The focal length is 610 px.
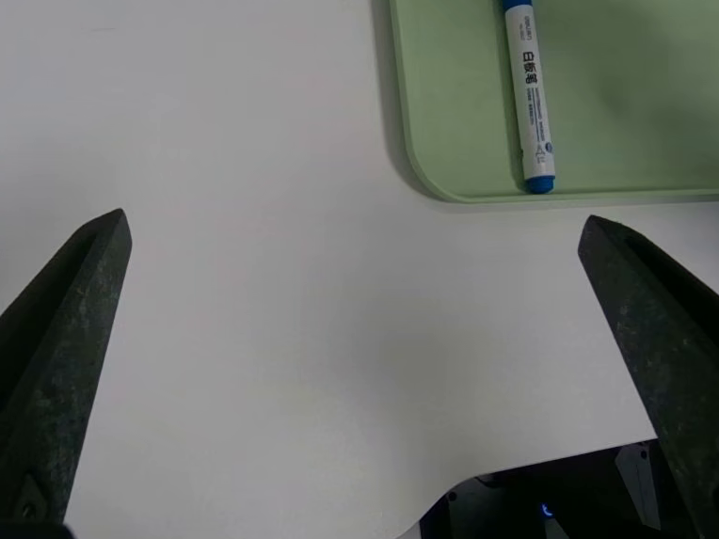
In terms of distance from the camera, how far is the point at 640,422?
370 mm

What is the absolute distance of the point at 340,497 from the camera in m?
0.296

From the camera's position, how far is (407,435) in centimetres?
31.3

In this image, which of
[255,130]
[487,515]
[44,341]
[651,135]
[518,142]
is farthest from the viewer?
[651,135]

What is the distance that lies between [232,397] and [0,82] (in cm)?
17.6

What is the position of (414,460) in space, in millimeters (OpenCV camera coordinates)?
(27, 96, 313)

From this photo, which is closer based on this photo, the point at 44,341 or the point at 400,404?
the point at 44,341

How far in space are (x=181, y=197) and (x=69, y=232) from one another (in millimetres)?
52

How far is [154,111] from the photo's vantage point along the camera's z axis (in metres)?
0.277

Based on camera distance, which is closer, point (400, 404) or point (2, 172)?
point (2, 172)

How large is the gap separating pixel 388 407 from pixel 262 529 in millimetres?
83

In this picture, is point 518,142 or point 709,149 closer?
point 518,142

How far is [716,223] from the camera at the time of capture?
408 millimetres

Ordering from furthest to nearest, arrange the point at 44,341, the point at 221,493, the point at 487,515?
the point at 487,515 → the point at 221,493 → the point at 44,341

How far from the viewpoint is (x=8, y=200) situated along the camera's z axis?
0.819ft

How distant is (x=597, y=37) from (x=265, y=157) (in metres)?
0.230

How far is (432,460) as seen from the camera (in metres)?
0.317

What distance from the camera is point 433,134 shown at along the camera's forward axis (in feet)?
1.087

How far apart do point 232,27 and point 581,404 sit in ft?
0.913

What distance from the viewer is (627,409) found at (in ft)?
1.204

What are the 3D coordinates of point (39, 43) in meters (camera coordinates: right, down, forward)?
(-0.146, -0.103, 0.259)

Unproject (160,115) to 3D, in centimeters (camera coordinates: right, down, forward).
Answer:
(-9.5, -7.3, 27.8)

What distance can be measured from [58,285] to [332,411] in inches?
8.53
